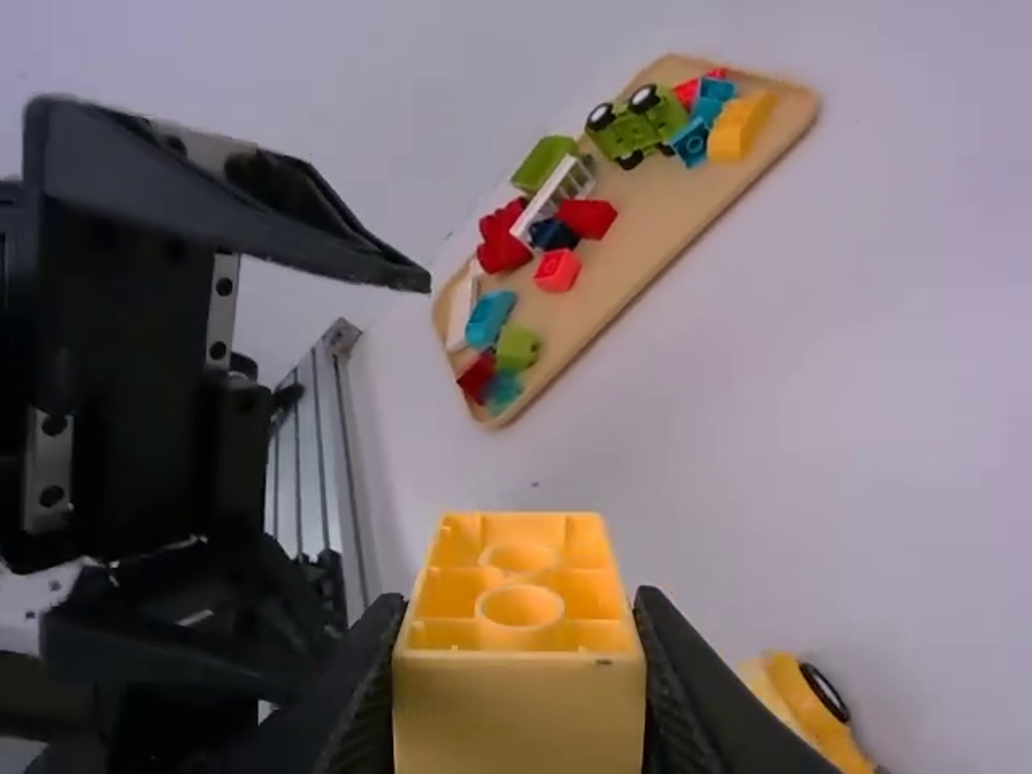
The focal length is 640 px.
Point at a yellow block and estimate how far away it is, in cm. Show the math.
Position in the image: (521, 660)
Opposite edges: (397, 643), (639, 643)
Apparent size = 639 − 397 = 242 px
True size ≈ 3.1 cm
Depth = focal length × true size ÷ apparent size = 640 × 3.1 ÷ 242 = 8.2 cm
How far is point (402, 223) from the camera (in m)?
0.81
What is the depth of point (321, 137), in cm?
73.2
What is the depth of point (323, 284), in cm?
83.3
